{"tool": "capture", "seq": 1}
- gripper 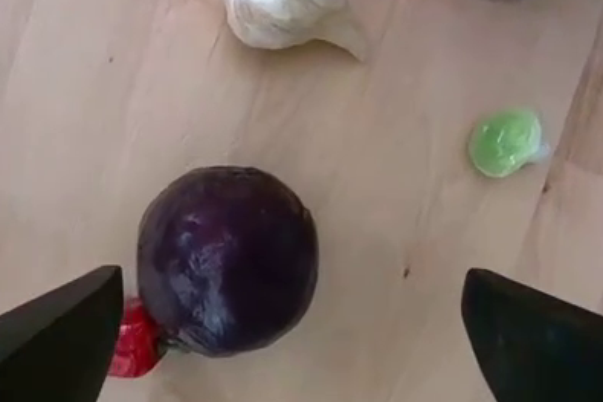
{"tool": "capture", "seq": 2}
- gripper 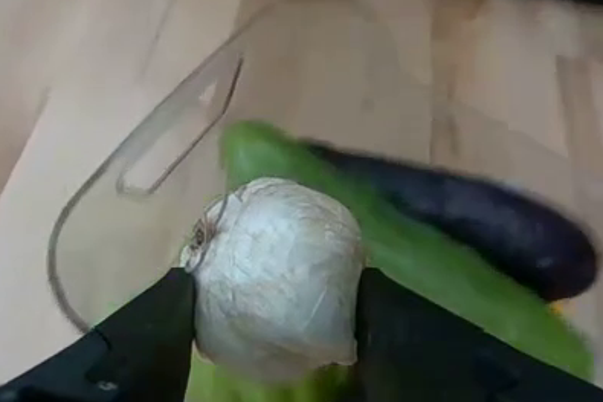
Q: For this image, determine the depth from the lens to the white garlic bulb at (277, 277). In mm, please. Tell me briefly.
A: It's roughly 91 millimetres from the lens.
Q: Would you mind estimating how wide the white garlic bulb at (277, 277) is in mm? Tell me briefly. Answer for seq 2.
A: roughly 32 millimetres
